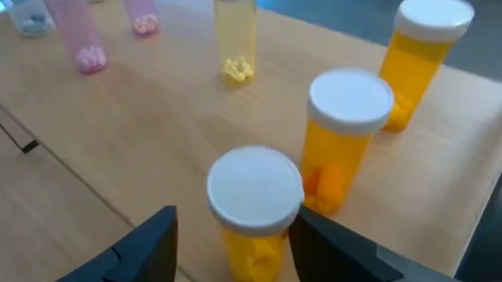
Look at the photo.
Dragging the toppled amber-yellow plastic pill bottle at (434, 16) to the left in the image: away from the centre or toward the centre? toward the centre
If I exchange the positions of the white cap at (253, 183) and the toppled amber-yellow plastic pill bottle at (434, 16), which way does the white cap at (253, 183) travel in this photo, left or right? right
